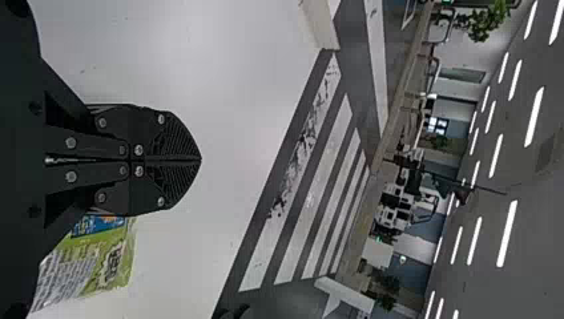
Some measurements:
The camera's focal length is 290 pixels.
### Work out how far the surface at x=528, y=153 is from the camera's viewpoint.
209.7 inches.

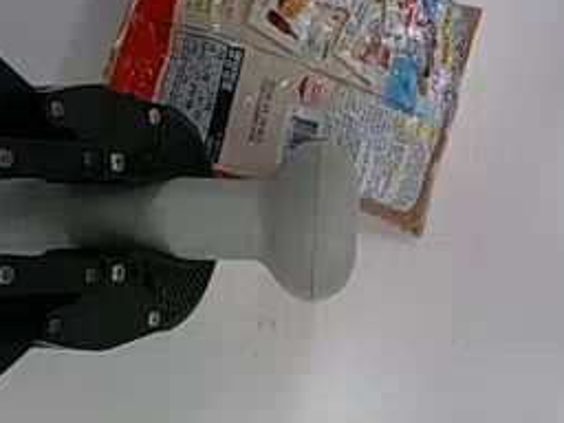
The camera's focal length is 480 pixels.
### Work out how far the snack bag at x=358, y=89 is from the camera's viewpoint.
10.8 inches.

